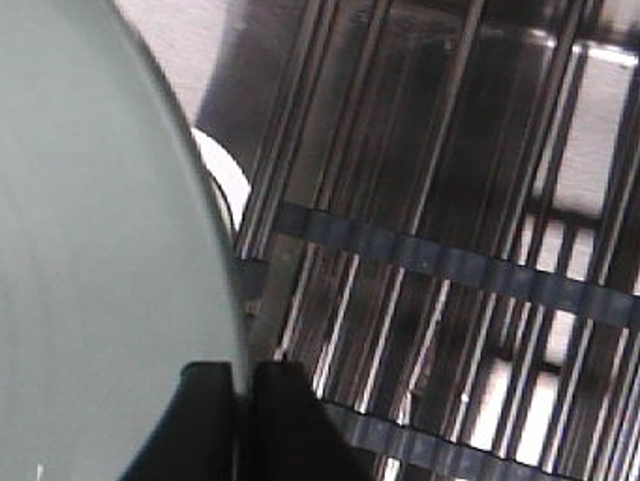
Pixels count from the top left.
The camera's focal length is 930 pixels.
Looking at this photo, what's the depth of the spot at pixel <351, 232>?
35.5 cm.
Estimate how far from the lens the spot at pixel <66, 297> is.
14.4 cm.
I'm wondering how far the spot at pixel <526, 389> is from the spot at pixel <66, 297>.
25.1 cm.
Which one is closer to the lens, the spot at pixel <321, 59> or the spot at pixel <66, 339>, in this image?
The spot at pixel <66, 339>.
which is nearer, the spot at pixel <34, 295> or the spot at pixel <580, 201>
The spot at pixel <34, 295>.
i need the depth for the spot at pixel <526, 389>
36.1 cm.
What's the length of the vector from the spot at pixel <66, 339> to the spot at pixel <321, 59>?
21.4 cm.
